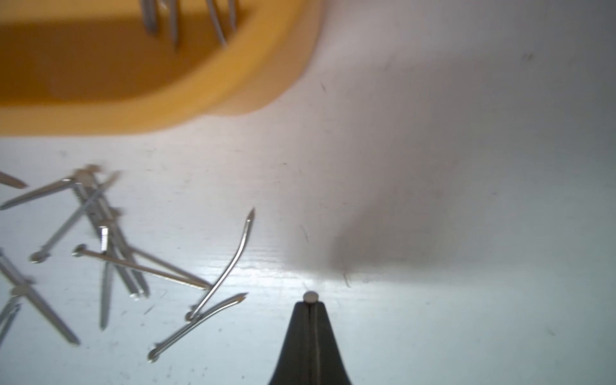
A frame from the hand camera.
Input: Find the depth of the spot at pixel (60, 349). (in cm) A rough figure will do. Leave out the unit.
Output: 14
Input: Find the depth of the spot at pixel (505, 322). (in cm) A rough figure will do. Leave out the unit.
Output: 11
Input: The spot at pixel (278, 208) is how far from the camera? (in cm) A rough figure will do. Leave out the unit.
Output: 11
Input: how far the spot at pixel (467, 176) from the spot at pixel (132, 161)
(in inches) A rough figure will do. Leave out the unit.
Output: 7
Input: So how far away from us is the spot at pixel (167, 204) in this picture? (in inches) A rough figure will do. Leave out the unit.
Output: 5
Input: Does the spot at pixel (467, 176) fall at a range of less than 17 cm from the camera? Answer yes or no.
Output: Yes
